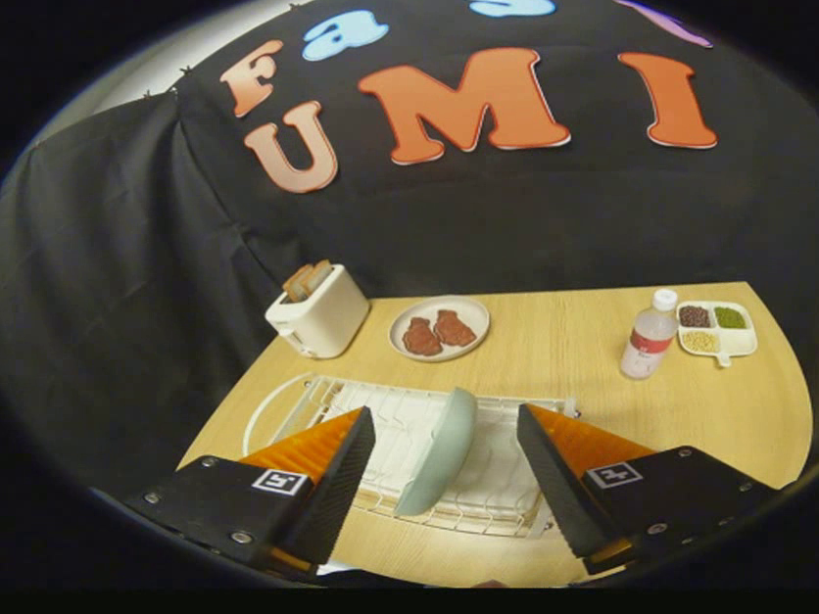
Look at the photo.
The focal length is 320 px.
Suppose one were moved onto the camera's line of sight to the other, both keeping their distances. Which of the white toaster located at x=316, y=321 or the bottle located at x=655, y=319 would do the blocking?
The bottle

Between the bottle located at x=655, y=319 and the white toaster located at x=316, y=321, which would min() with key set to pixel x return, the bottle located at x=655, y=319 or the white toaster located at x=316, y=321?
The white toaster

